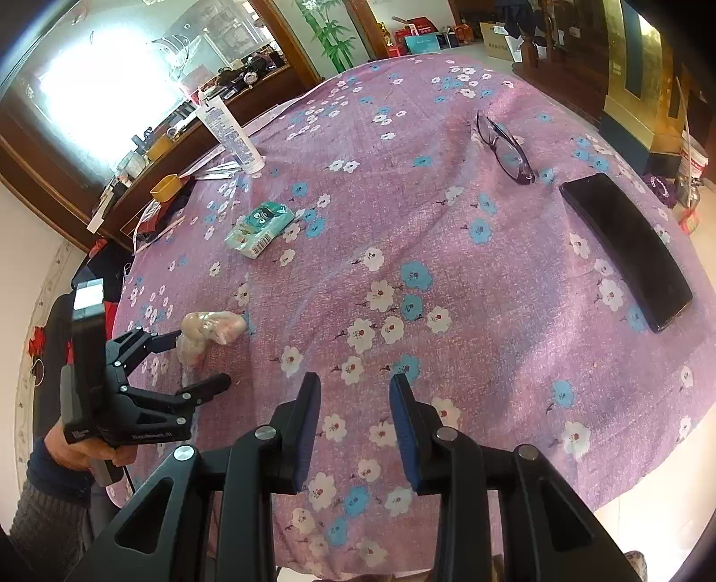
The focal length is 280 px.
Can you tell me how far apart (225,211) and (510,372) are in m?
0.440

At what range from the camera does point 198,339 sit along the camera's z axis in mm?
248

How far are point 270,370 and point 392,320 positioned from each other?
0.359 ft

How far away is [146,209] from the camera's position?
0.522 m

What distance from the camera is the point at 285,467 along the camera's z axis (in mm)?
64

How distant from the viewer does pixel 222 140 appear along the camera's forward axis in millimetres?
353

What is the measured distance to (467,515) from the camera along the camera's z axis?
0.046 m

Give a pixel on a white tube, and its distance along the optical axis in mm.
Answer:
[228, 134], 346 mm

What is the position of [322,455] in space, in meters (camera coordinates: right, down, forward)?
(-0.022, 0.105, 0.177)

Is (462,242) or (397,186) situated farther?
(397,186)

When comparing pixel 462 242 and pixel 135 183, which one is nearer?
pixel 462 242

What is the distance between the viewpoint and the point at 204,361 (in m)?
0.266

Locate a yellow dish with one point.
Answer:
[166,186]

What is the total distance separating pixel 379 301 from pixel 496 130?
24.7 centimetres

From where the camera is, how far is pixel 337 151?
0.346 metres

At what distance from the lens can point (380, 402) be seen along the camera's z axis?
0.604 ft

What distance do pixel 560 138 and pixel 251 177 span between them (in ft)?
1.523

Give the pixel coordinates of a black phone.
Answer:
(627, 251)

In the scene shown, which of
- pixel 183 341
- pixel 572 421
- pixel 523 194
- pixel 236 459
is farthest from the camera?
pixel 183 341

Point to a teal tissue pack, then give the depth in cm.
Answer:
(260,228), 29.8 cm

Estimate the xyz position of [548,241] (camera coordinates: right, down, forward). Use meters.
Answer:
(0.158, -0.055, 0.177)
